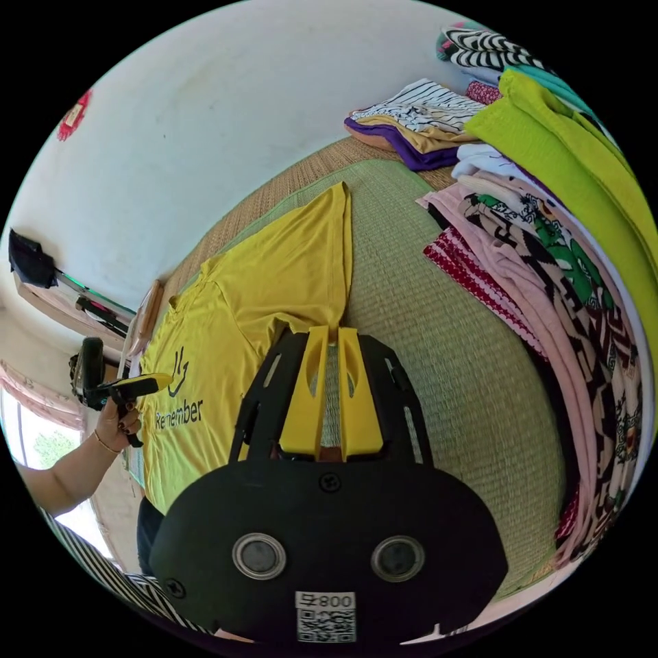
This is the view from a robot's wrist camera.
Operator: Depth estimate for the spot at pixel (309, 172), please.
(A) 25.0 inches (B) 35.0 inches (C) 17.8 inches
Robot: C
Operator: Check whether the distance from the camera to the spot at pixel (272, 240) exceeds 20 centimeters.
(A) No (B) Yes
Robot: B
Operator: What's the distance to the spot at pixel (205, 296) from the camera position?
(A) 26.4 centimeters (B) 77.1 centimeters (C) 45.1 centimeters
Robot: C
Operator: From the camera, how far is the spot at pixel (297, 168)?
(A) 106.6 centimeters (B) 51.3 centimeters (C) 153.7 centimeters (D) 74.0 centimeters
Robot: B
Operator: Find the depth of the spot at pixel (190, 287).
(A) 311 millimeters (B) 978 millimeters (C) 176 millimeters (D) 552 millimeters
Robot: D
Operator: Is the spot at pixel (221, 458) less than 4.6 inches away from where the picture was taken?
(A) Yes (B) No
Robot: B
